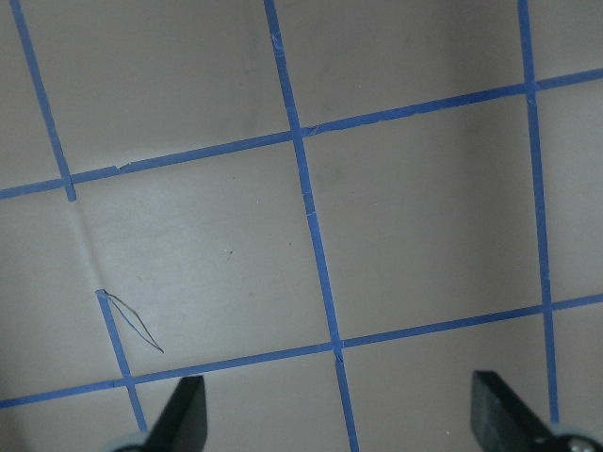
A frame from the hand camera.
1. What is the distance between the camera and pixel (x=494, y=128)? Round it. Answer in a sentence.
Pixel (x=494, y=128) lies at roughly 45 centimetres from the camera.
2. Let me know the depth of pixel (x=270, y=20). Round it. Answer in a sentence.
From where the picture was taken, pixel (x=270, y=20) is about 42 centimetres away.
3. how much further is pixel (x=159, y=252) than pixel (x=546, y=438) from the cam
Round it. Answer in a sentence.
The front-to-back separation from pixel (x=546, y=438) back to pixel (x=159, y=252) is 37 centimetres.
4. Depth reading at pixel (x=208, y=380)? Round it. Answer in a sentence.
The distance from the camera to pixel (x=208, y=380) is 51 centimetres.
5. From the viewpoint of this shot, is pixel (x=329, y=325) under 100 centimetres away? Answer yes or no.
Yes.
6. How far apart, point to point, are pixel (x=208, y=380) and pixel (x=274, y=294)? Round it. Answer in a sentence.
A straight line from pixel (x=208, y=380) to pixel (x=274, y=294) would be 13 centimetres long.
